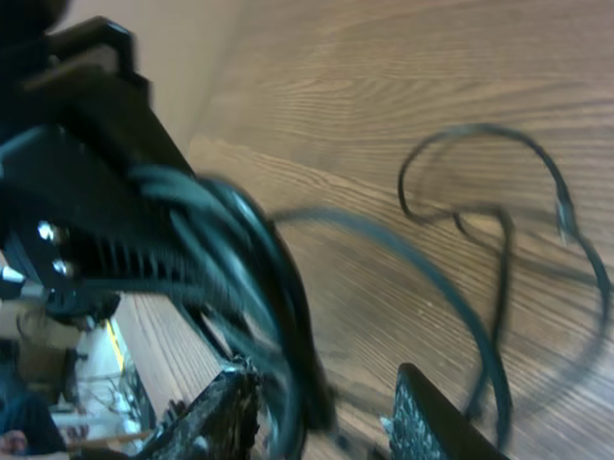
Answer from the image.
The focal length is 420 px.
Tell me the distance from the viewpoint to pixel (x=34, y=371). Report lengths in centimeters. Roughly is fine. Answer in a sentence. I'd say 333 centimetres.
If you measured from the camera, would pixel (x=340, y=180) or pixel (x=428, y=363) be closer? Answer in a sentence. Pixel (x=428, y=363) is nearer the lens.
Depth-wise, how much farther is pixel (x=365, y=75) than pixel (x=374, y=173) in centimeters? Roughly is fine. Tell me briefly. Close to 7 centimetres.
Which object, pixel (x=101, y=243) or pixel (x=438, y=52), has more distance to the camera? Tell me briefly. Farther: pixel (x=438, y=52)
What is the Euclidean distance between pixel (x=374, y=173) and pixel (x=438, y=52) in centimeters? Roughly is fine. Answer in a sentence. It's about 14 centimetres.
